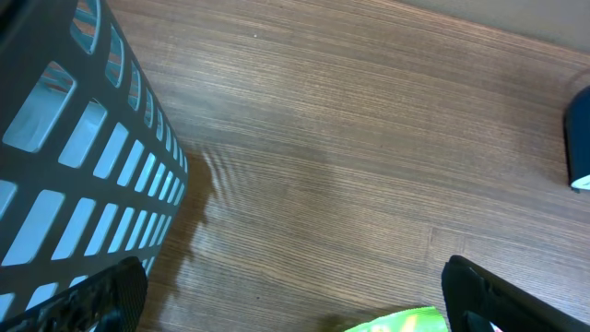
Query: How far to the left or right of where the gripper is pointing is the grey slotted basket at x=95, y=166 in mm? No need to be exact.
Result: Left: 90 millimeters.
Query: Distance from the jaw tips to the grey slotted basket along the approach axis in mm? No need to be exact.
Result: Approx. 50 millimeters.
